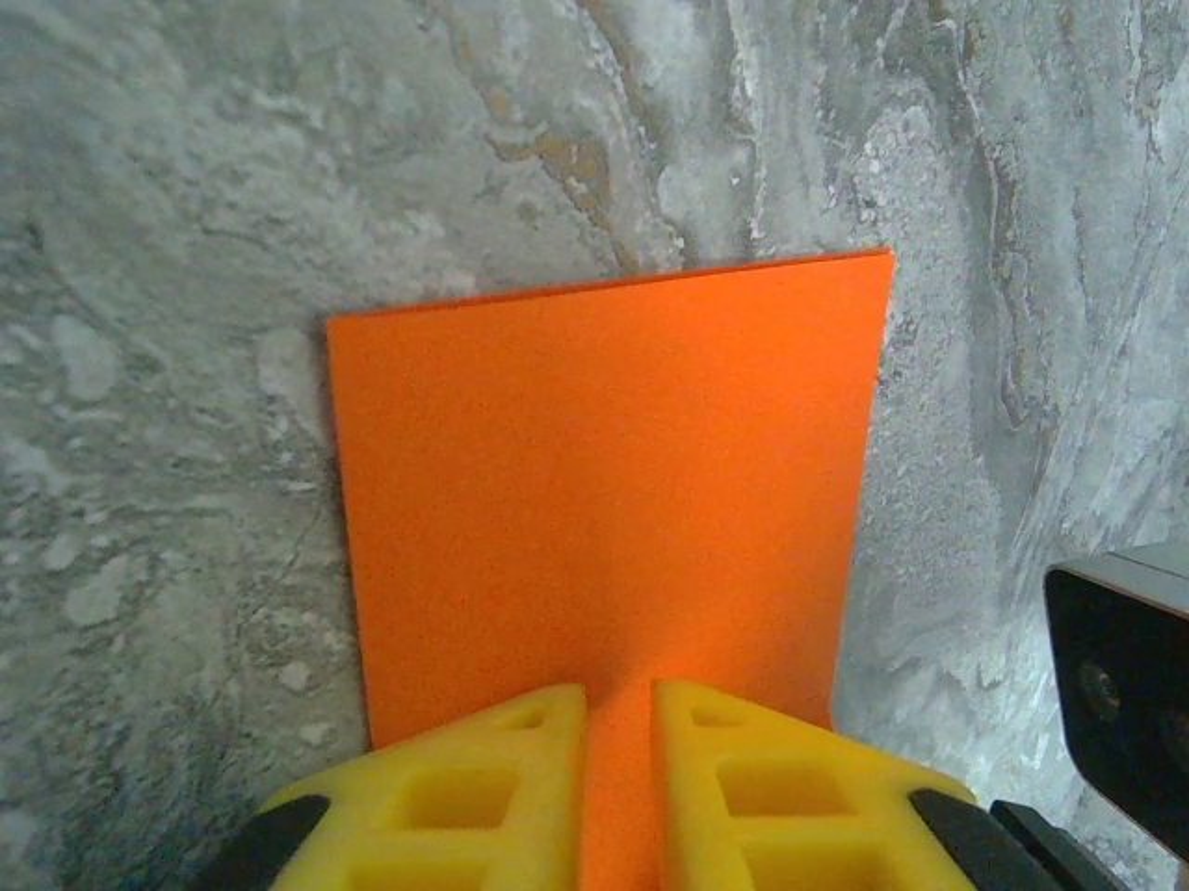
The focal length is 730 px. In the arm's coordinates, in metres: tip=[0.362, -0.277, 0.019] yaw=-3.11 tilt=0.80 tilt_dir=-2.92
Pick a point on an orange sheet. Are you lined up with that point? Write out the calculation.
Orange sheet: at (601, 477)
Where the gripper would land if lowered vertically: (594, 708)
Error right in the picture ≈ 0.000 m
Error up in the picture ≈ 0.032 m
Picture right, in the arm's axes = (cos(yaw), sin(yaw)) = (cos(-3.11), sin(-3.11)) = (-1.000, -0.032)
Picture up, in the arm's axes = (-sin(yaw), cos(yaw)) = (0.032, -1.000)
Move = error right · picture right + error up · picture up = 0.000 · (-1.000, -0.032) + 0.032 · (0.032, -1.000) = (0.001, -0.032) m
Target = tip + move = (0.362, -0.277) + (0.001, -0.032) = (0.363, -0.309) m
Distance to move = √(0.001² + (-0.032)²) = 0.032 m
Lined up (within 0.02 m)? 0.032 ≥ 0.02, so no
